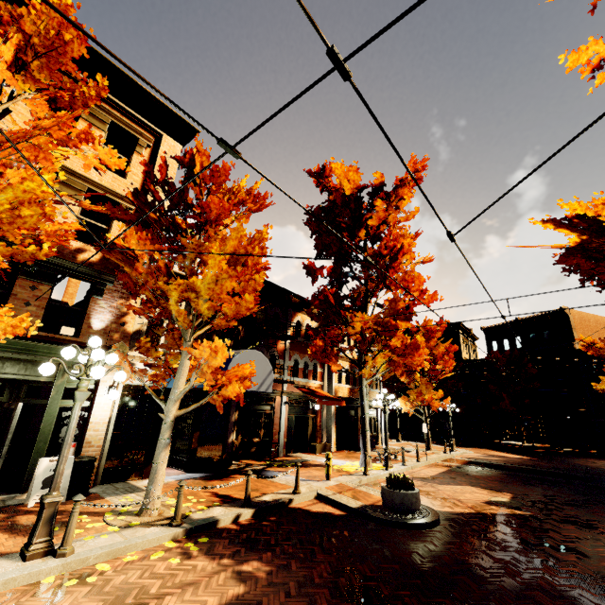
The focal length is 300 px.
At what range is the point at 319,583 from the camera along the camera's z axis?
16.1 feet

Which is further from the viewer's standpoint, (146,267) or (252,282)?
(252,282)

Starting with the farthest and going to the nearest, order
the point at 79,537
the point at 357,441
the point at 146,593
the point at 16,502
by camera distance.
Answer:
the point at 357,441 > the point at 16,502 > the point at 79,537 > the point at 146,593

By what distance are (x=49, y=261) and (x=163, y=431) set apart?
20.1 ft

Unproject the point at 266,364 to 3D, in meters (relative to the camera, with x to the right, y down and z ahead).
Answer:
(-1.22, 2.07, 10.11)

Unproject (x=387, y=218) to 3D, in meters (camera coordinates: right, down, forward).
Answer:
(5.01, -4.96, 17.92)

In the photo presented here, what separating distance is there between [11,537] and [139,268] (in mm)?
5721

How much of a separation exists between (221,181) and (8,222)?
16.2ft

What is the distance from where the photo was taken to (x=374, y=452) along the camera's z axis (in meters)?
19.9

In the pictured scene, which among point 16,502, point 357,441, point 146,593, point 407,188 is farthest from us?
point 357,441

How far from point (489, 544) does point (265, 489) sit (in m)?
6.22

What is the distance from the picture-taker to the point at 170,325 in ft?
26.3

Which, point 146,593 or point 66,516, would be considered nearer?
point 146,593

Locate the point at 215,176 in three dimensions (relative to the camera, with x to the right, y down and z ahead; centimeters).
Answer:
(-249, -359, 861)

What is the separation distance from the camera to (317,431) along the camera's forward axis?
19281 millimetres

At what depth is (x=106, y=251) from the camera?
8266 mm

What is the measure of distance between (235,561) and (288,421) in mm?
12498

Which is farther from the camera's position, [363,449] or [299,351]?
[299,351]

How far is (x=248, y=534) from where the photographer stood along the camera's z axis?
6613 millimetres

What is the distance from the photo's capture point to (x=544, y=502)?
34.4ft

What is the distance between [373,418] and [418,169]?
18.5m

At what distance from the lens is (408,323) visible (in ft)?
45.7

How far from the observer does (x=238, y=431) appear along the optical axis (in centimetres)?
1491
